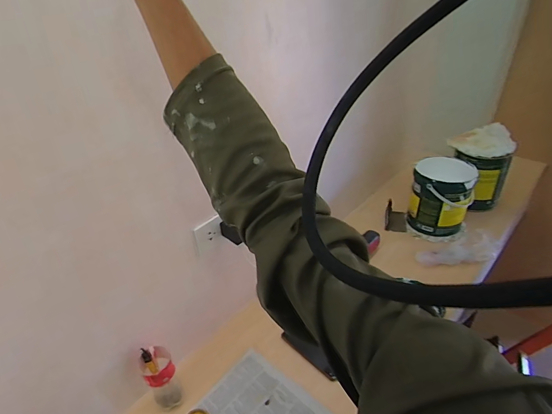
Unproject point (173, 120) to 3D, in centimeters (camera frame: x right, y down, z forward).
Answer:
(-10.3, -8.6, 34.4)

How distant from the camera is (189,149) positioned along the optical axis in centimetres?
35.2

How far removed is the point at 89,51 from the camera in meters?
0.474

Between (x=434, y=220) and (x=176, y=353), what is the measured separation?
0.825 m

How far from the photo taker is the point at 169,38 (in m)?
0.312

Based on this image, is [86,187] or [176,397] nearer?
[86,187]

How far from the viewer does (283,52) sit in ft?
2.429

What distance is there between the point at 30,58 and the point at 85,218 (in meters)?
0.255

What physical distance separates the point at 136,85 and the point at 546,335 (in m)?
1.535

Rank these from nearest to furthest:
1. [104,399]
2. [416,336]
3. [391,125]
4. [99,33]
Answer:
[416,336] → [99,33] → [104,399] → [391,125]

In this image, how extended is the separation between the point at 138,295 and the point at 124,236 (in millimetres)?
145

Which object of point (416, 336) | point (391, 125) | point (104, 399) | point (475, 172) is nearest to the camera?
point (416, 336)

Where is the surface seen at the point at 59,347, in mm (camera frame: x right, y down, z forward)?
(-399, 258, 615)

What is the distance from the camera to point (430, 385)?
22.8 cm

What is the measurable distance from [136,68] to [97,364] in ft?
1.883

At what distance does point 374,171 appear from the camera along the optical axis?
1.356 metres

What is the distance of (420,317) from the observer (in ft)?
0.840

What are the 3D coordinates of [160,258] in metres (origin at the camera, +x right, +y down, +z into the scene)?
(-0.237, 0.105, 0.701)

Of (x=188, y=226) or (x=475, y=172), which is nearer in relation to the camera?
(x=188, y=226)

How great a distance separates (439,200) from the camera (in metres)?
1.059

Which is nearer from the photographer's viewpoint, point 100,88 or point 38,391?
point 100,88

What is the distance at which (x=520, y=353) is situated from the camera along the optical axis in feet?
4.608

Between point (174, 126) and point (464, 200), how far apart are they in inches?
37.99
